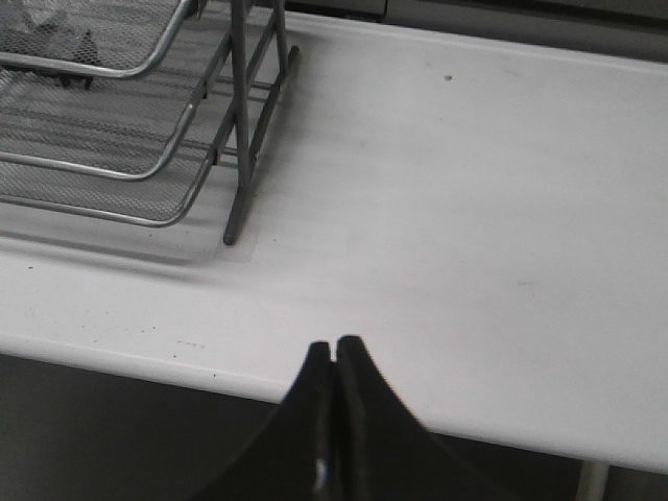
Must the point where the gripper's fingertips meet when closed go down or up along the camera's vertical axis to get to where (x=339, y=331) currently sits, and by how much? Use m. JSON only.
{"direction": "down", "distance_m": 0.038}

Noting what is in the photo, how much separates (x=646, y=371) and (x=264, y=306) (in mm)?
285

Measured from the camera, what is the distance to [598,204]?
0.477 meters

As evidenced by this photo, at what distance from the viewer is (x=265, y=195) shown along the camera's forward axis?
0.461 metres

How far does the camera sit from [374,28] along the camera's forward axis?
0.633 metres

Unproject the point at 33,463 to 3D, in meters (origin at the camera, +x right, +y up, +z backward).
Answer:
(-0.588, -0.447, -1.026)

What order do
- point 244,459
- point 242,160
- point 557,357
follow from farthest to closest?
point 242,160 → point 557,357 → point 244,459

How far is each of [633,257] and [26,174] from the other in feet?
1.719

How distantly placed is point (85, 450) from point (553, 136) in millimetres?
1038

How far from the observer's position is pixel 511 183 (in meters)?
0.489

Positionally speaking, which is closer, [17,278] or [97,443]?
[17,278]

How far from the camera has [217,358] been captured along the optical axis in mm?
366

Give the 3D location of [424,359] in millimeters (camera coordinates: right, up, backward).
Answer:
(68, -88, -374)

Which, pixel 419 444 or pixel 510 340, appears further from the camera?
pixel 510 340

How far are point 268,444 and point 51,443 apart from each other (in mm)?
1193

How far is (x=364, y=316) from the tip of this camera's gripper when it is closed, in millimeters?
279

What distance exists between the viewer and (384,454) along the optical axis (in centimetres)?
6.9

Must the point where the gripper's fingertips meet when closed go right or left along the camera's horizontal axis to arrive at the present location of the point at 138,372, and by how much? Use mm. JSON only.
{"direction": "left", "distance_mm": 138}

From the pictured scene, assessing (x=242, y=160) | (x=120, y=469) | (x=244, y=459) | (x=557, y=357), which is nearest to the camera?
(x=244, y=459)

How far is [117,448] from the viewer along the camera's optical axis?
3.466 ft

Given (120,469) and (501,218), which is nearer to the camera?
(501,218)

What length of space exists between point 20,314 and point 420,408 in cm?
29.5

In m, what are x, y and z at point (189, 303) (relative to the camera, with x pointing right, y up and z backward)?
(-0.107, -0.049, -0.391)

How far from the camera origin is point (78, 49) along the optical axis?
30.7 centimetres

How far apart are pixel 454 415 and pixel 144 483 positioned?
0.882 m

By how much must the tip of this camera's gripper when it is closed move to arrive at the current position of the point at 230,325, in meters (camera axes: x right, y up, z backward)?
(-0.078, -0.032, -0.266)

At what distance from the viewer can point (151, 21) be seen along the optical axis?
32.3 centimetres
